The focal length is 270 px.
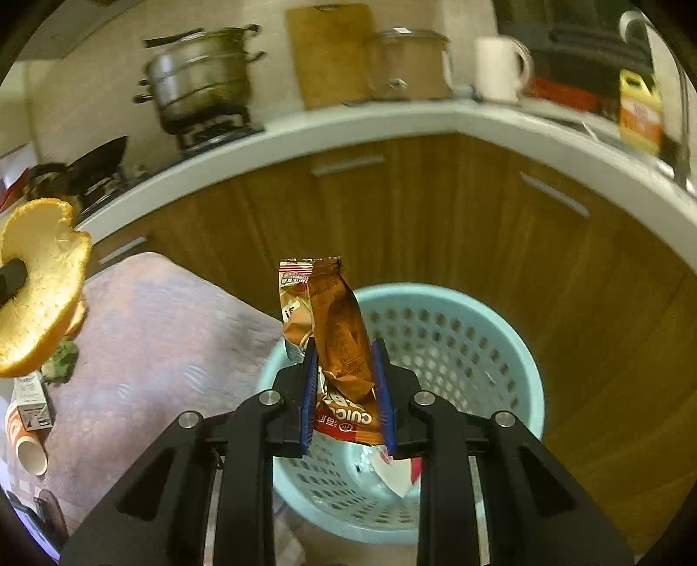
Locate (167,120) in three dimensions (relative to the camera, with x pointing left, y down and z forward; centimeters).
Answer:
(45.7, -41.0, 47.0)

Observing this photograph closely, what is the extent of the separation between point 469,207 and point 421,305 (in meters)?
0.370

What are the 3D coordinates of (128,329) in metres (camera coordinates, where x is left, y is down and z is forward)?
(0.265, 0.056, 0.241)

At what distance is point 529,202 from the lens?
371 mm

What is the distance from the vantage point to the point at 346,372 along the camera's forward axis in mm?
108

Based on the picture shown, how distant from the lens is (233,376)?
236mm

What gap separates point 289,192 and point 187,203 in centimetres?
19.7

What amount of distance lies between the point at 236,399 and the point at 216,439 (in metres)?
0.183

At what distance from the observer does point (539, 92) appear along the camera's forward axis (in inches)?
23.13

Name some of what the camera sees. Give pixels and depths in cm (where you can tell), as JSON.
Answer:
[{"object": "brown snack wrapper", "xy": [336, 331], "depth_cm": 12.0}, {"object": "small carton", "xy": [33, 399]}, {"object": "paper cup", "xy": [26, 440]}, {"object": "light blue perforated trash basket", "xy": [501, 331], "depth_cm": 23.8}]

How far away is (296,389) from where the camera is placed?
83 mm

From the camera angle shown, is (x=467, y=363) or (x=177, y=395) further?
(x=467, y=363)

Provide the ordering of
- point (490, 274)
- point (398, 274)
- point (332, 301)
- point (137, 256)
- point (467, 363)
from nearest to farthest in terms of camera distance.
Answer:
1. point (332, 301)
2. point (467, 363)
3. point (137, 256)
4. point (490, 274)
5. point (398, 274)

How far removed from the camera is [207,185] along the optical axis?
0.403m

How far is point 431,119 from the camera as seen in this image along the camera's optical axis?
44.4 centimetres

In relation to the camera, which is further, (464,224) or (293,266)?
(464,224)

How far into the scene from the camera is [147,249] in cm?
43.1

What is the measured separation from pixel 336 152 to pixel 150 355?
1.417 ft
